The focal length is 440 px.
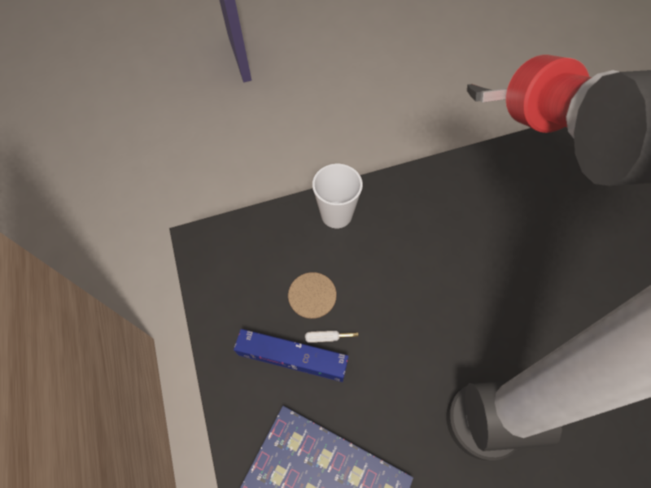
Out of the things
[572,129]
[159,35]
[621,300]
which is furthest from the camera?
[159,35]

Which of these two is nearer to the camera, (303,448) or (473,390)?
(473,390)

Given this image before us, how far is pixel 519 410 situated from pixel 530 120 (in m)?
0.321

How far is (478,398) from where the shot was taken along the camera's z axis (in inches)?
23.02

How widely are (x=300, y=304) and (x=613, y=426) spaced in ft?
1.806

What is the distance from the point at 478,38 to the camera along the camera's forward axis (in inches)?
79.31

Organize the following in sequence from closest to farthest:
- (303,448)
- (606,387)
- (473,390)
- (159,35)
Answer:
(606,387)
(473,390)
(303,448)
(159,35)

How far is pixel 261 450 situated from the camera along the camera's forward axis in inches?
26.83

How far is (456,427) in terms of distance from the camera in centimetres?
67.9

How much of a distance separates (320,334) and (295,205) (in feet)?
0.917

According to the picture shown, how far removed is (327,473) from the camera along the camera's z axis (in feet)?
2.186

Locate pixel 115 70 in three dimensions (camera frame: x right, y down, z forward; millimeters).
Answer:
(-936, -773, 1953)

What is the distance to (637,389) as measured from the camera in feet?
1.076

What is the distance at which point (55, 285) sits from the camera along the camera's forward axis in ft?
2.921

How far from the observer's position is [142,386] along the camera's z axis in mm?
1196

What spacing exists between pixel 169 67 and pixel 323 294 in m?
1.598

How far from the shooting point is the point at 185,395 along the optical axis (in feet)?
4.372

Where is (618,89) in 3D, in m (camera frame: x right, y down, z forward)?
(0.220, -0.116, 0.330)

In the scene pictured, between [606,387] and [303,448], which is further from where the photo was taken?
[303,448]

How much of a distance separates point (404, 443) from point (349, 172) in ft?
1.555

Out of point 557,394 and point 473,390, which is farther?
point 473,390

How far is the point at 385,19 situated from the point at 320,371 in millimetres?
1895

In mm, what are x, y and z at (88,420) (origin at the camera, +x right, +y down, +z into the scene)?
(-466, 347, 862)
